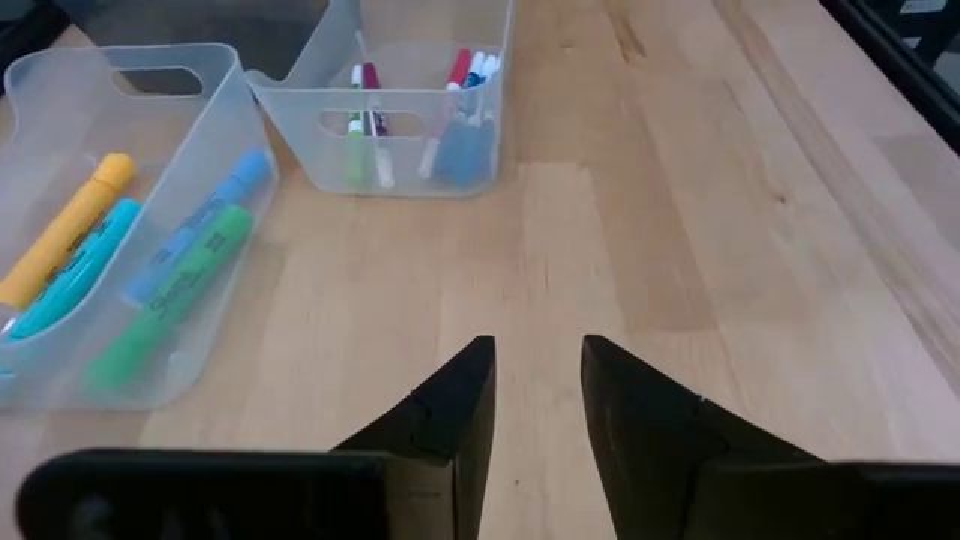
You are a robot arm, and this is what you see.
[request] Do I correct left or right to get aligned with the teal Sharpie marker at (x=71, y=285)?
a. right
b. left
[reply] b.
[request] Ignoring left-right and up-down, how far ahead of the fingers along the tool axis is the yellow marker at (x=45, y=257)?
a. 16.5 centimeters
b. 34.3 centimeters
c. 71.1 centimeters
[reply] a.
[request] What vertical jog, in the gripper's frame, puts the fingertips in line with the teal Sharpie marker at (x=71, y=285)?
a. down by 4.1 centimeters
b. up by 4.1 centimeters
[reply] a.
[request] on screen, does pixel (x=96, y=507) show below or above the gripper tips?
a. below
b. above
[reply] a.
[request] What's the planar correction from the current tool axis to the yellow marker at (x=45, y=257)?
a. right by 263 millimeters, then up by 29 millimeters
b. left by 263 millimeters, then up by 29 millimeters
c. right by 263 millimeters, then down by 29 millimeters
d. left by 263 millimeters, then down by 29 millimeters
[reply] d.
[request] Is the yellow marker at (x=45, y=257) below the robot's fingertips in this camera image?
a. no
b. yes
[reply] a.
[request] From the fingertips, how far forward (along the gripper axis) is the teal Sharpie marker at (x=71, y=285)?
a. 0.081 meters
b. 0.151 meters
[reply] b.
